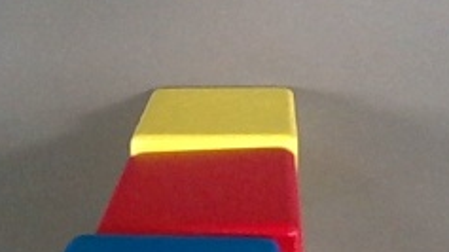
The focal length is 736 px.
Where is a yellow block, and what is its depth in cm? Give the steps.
Position in the image: (216, 120)
Endpoints: (139, 121), (296, 121)
Apparent size = 296 - 139 = 157 px
Actual size: about 4.9 cm
Depth = focal length * actual size / apparent size = 736 * 4.9 / 157 = 23.0 cm
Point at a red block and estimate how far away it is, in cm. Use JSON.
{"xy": [212, 199], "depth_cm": 18.7}
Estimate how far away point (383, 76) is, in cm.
25.4
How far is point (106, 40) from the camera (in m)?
0.256
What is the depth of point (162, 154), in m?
0.213
